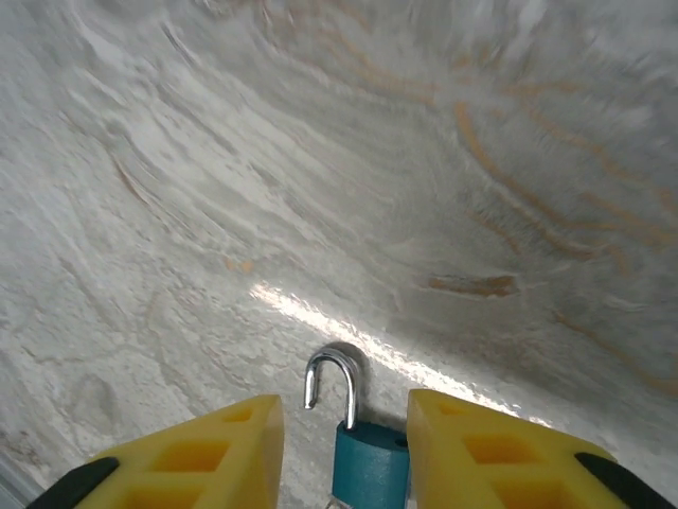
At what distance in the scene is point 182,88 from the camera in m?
0.15

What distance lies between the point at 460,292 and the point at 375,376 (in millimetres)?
39

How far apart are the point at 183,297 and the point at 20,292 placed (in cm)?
10.8

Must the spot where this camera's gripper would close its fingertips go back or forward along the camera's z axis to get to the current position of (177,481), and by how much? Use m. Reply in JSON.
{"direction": "back", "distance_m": 0.035}

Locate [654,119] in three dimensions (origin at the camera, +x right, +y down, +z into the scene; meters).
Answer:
(0.072, -0.031, 0.094)

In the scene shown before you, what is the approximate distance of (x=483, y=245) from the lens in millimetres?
113

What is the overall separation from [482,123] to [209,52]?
95 millimetres

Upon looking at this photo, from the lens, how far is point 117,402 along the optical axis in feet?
0.61

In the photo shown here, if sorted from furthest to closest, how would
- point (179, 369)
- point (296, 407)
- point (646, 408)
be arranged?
point (179, 369) → point (296, 407) → point (646, 408)

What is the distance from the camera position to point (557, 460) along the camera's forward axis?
0.203 ft

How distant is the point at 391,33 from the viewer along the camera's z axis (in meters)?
0.12

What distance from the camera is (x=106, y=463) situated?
0.06m

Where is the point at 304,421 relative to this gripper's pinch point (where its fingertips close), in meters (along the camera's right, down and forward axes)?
(-0.014, 0.023, 0.052)

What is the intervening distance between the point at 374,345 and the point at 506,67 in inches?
3.41

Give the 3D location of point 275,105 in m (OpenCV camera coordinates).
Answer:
(-0.021, -0.048, 0.133)

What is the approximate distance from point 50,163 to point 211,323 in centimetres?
10.7

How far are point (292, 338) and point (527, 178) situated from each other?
0.291ft

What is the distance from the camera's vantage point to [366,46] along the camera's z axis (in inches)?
4.67

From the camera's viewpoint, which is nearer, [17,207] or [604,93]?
[604,93]

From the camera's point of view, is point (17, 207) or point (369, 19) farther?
point (17, 207)

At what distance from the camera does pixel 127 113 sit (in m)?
0.16

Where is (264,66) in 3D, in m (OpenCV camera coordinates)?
(-0.025, -0.060, 0.133)

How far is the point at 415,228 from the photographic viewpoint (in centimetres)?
12.0

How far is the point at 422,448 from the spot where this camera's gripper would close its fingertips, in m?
0.02

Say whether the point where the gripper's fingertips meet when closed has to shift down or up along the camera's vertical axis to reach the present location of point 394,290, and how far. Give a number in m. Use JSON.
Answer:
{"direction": "up", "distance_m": 0.025}

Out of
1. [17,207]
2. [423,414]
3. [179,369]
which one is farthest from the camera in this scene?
[17,207]

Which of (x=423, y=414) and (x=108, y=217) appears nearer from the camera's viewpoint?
(x=423, y=414)
